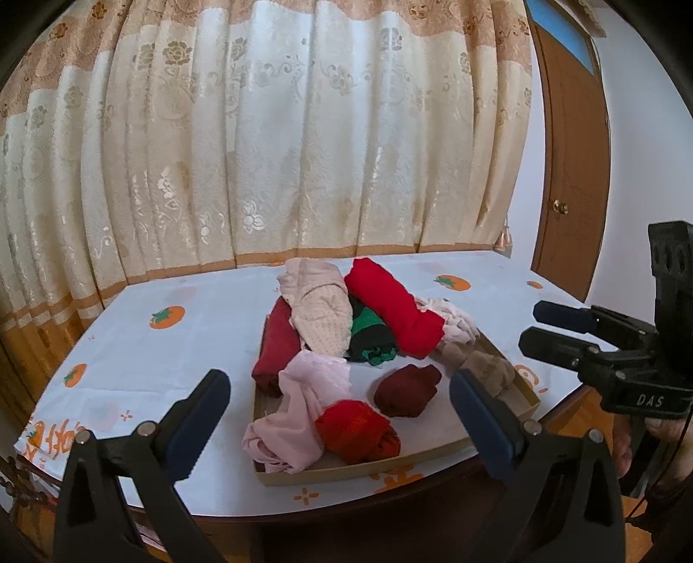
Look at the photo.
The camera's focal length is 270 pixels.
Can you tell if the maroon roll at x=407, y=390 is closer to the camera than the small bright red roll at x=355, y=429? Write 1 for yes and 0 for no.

0

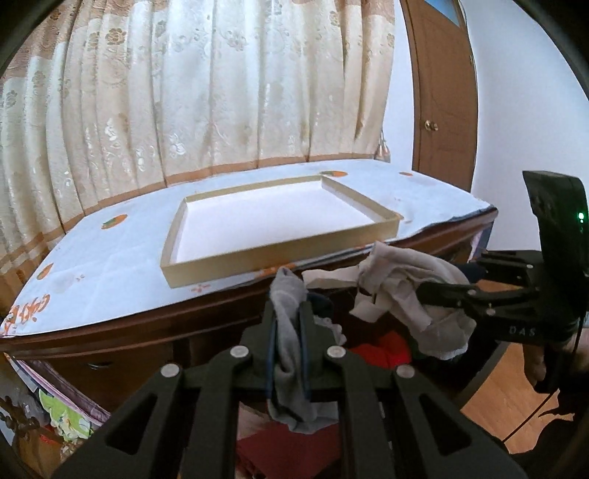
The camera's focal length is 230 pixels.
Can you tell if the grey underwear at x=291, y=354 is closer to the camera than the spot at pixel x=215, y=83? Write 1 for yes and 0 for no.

1

